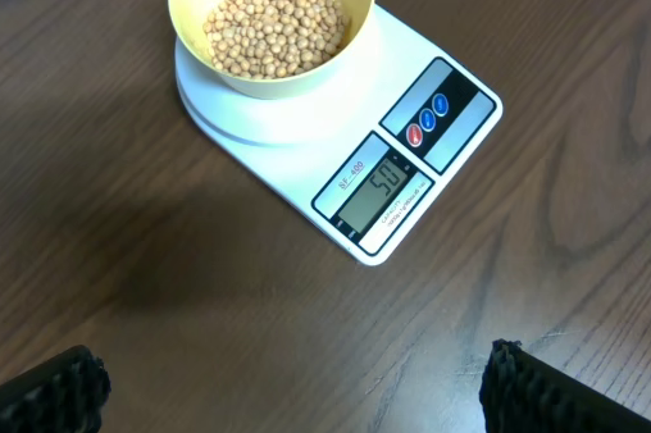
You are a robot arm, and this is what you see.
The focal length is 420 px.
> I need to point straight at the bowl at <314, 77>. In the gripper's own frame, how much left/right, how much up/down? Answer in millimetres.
11 mm to the right / 44 mm up
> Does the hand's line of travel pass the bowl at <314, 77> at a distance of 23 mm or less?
no
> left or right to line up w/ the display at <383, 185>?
right
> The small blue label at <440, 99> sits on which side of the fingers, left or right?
right
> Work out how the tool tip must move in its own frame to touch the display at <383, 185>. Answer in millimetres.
59 mm to the right / 25 mm down / 190 mm forward
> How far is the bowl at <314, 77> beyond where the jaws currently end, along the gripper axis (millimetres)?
roughly 177 mm
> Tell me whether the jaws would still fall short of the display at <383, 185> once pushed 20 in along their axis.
no
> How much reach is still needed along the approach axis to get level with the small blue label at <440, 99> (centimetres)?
roughly 22.4 cm
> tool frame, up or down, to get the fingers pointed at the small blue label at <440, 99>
up
